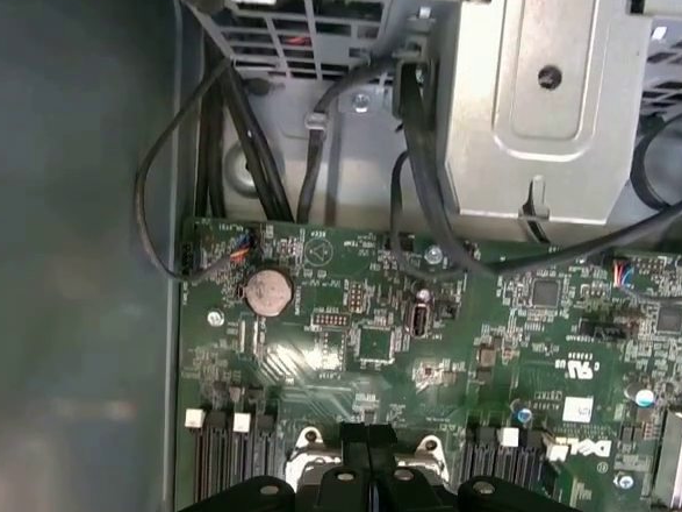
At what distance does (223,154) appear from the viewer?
216 mm

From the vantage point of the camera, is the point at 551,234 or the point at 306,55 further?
the point at 551,234

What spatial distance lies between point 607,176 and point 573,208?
1.2 centimetres

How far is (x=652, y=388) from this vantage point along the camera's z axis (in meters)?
0.210

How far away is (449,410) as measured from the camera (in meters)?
0.212

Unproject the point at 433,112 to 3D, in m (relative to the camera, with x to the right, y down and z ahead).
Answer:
(0.026, -0.041, 0.131)

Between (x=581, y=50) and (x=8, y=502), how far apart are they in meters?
0.177

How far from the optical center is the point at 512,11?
0.115 m

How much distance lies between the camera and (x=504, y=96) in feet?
0.384

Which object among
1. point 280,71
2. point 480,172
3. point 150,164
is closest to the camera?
point 480,172

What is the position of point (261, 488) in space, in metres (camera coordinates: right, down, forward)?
(-0.019, 0.056, 0.108)

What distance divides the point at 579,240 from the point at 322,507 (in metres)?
0.177

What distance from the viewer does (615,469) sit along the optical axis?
8.44 inches

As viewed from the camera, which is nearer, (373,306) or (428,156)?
(428,156)

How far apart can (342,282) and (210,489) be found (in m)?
0.117

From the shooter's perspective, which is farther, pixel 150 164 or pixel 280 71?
pixel 280 71

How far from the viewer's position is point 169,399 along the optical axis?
0.206 meters

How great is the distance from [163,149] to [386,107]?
0.327 feet

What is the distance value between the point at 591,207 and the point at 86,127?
0.140 metres

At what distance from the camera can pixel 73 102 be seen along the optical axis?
0.401ft

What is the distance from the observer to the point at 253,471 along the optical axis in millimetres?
213

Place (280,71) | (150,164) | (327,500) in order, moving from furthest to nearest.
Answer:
(280,71) → (150,164) → (327,500)

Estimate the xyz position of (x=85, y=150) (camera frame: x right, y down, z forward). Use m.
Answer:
(-0.072, -0.030, 0.129)
